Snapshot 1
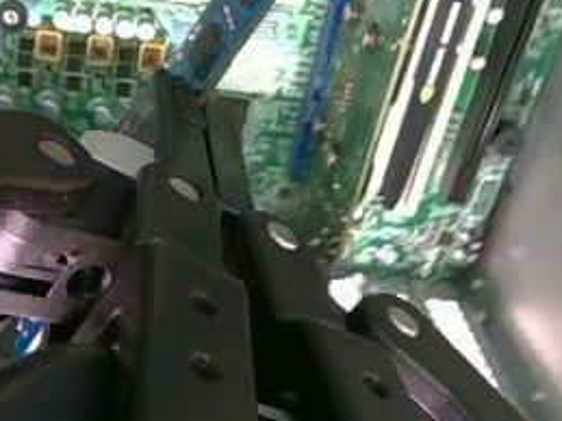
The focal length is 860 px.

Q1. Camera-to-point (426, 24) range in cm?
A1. Roughly 23.9 centimeters.

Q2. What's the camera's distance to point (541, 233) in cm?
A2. Somewhere near 33.3 centimeters.

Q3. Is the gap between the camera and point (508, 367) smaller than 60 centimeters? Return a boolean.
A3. True

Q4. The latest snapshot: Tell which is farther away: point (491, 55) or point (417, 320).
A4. That would be point (491, 55).

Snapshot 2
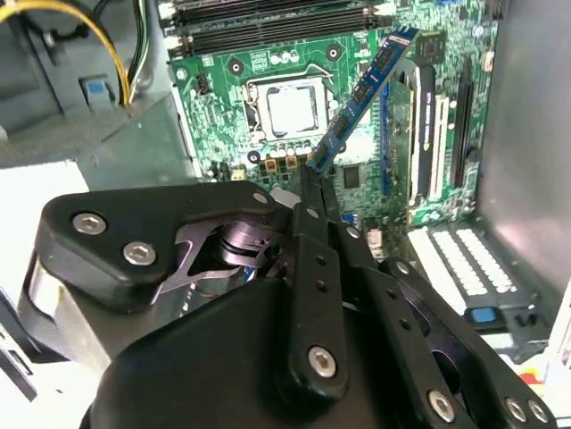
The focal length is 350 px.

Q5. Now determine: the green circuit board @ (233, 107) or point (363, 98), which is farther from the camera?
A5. The green circuit board @ (233, 107) lies farther out.

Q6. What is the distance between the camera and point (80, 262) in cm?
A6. The depth is 6.8 centimeters.

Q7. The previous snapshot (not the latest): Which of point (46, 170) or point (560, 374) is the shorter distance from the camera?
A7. I'd say point (46, 170).

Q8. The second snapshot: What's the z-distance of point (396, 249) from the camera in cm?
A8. The depth is 29.4 centimeters.

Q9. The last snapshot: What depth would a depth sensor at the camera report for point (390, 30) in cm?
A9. 25.6 centimeters.

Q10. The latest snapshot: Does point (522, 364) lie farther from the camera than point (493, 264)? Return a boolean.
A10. False

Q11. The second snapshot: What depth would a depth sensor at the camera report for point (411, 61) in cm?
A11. The depth is 21.9 centimeters.

